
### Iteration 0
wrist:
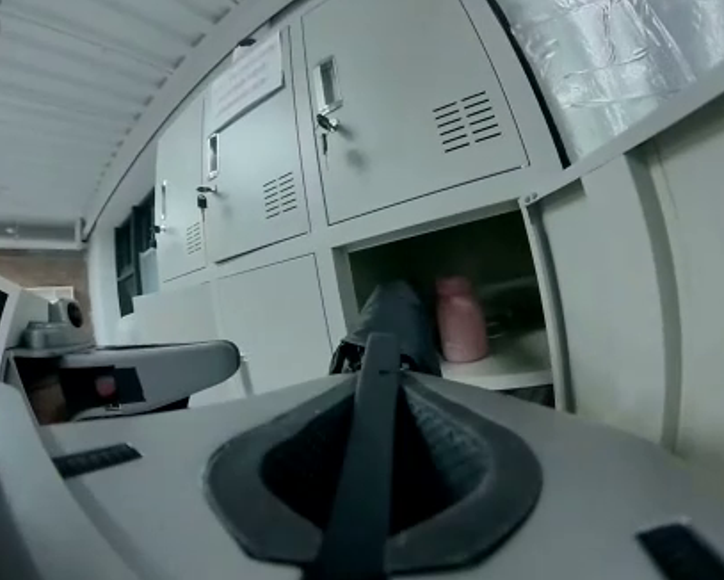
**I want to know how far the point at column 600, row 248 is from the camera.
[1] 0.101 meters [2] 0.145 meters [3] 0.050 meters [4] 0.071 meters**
2


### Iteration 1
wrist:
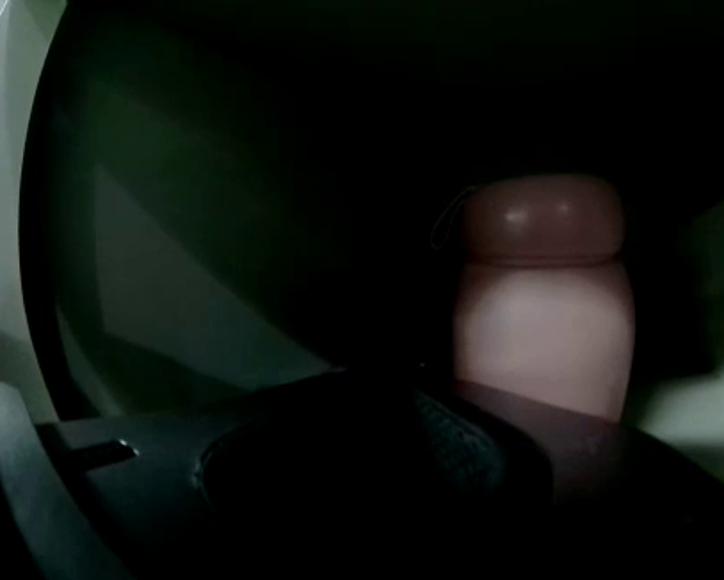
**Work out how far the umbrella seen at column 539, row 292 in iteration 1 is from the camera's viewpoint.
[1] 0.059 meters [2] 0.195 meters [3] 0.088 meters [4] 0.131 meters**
3

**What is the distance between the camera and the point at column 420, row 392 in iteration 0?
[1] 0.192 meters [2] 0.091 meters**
2

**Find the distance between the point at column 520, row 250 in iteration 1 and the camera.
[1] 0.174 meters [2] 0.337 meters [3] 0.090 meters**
3

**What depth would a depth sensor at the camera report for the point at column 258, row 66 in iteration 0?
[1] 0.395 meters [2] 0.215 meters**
1

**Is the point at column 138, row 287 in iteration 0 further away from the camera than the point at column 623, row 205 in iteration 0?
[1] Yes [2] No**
1

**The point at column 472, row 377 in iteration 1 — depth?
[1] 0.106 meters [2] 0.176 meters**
1

